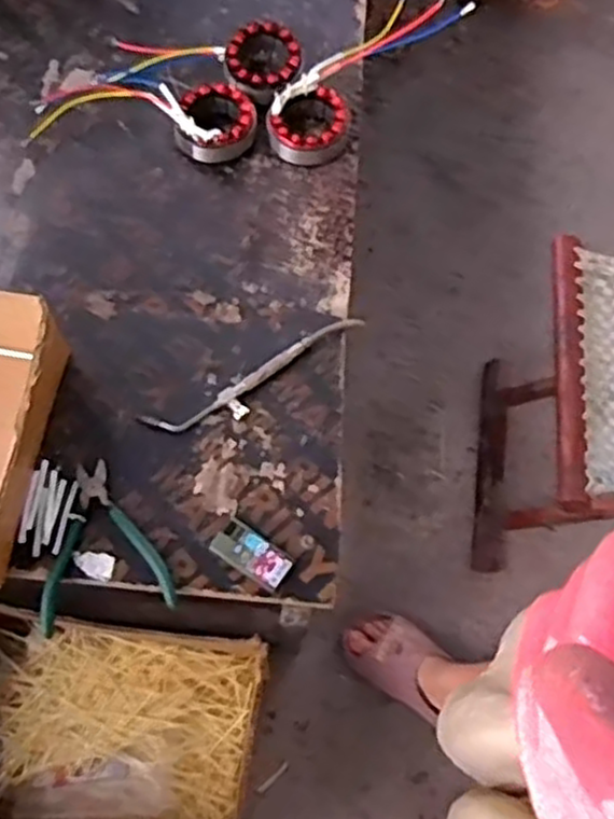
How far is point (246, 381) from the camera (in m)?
0.758
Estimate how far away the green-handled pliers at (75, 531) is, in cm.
69.7
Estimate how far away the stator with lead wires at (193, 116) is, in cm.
88.3
